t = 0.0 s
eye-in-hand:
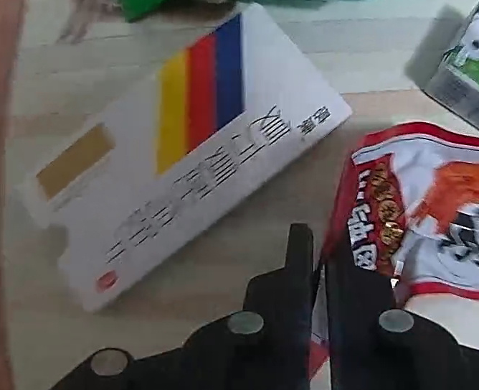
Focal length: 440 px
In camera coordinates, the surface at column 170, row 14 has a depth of 21.5 centimetres.
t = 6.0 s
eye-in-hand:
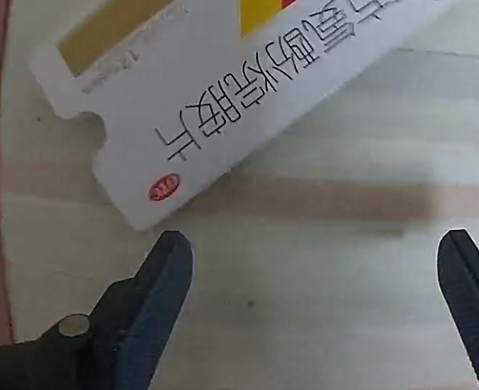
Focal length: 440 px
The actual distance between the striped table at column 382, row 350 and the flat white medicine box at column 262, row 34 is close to 13.9 centimetres.
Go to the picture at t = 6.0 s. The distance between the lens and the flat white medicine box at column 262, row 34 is 15.9 centimetres.
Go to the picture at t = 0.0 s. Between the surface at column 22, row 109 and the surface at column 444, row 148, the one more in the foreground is the surface at column 444, row 148.
